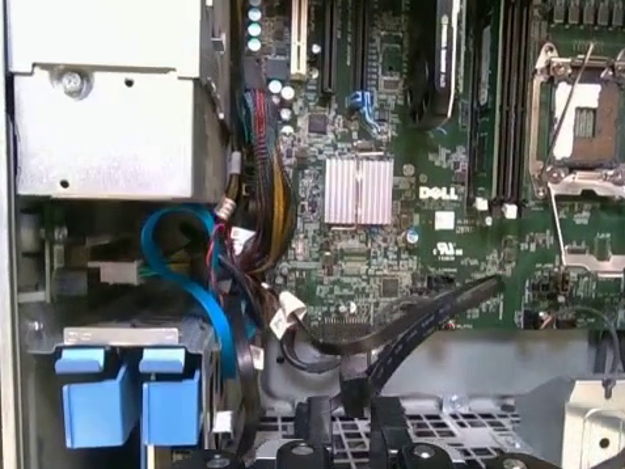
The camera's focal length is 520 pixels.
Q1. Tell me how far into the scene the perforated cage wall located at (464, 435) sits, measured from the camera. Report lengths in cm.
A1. ~32.4 cm

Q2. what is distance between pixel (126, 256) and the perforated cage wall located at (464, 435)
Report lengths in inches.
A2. ~9.2 in

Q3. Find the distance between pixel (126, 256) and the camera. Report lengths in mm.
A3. ~254 mm

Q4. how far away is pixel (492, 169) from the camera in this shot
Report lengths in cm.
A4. ~31.5 cm

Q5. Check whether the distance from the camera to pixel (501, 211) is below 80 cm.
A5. yep

